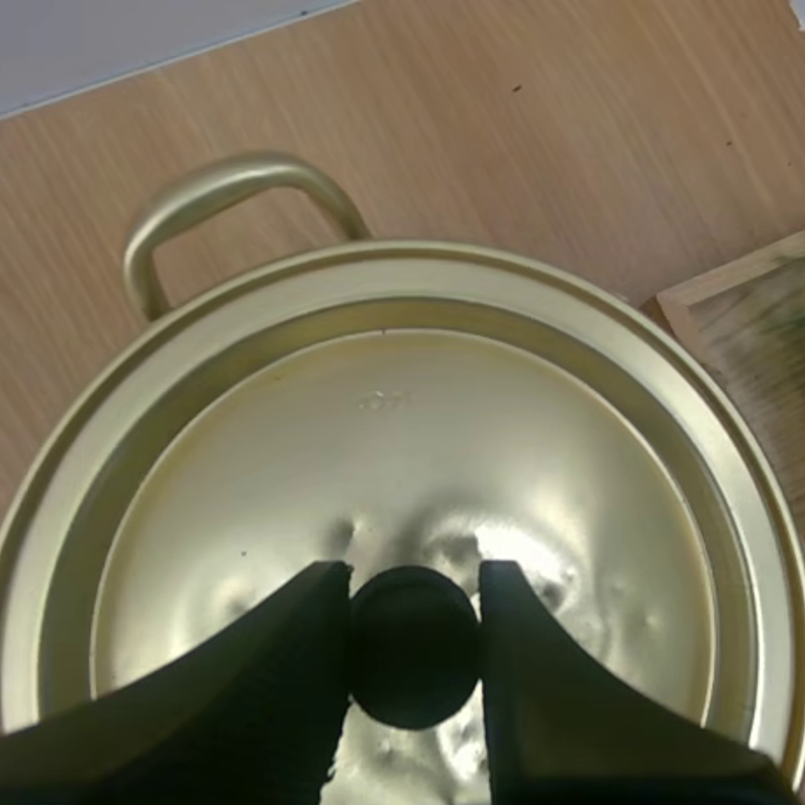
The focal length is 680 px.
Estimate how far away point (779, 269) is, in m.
0.243
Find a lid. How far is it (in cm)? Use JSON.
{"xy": [376, 405], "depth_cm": 15.6}
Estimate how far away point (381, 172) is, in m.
0.238
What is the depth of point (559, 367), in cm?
16.4
